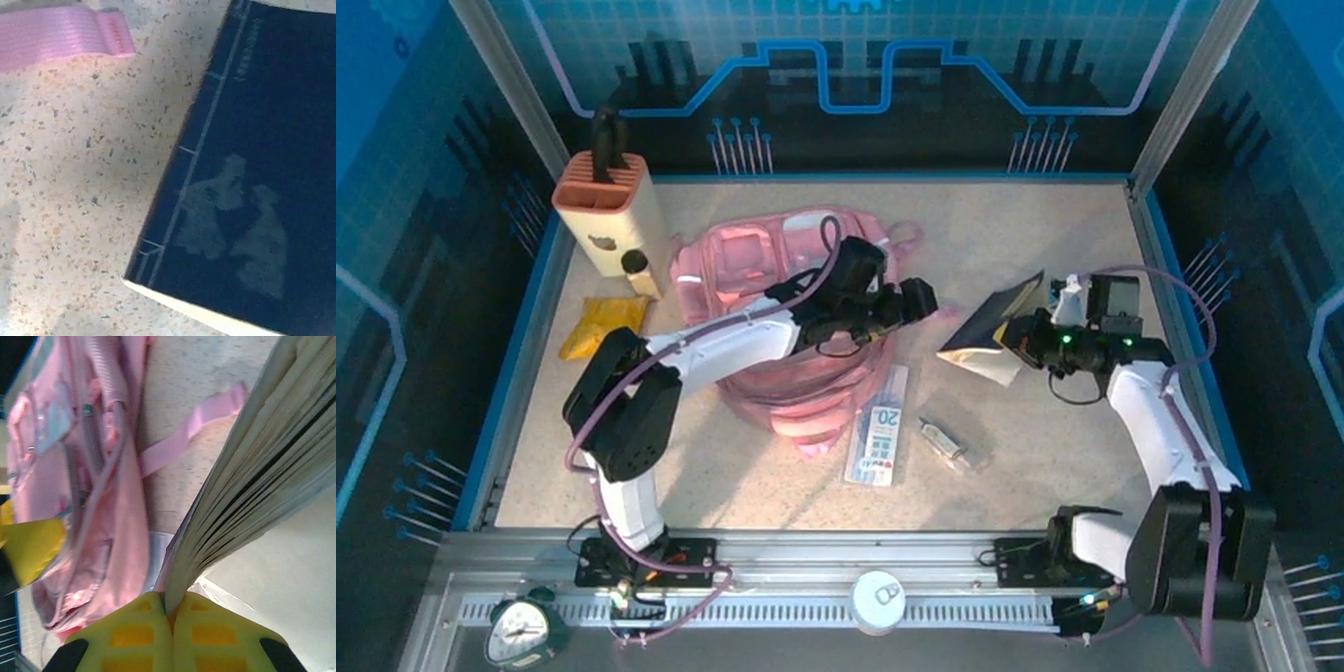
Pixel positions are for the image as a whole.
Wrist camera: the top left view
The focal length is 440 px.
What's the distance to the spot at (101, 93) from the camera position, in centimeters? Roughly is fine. 24 centimeters or so.
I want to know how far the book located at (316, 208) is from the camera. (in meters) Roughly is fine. Somewhere near 0.20 meters.
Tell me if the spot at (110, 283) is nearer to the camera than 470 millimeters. Yes
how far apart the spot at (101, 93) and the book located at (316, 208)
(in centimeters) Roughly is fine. It comes to 13 centimeters.
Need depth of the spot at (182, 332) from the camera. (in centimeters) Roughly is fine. I'd say 30 centimeters.
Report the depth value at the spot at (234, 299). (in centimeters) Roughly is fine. Estimated at 18 centimeters.
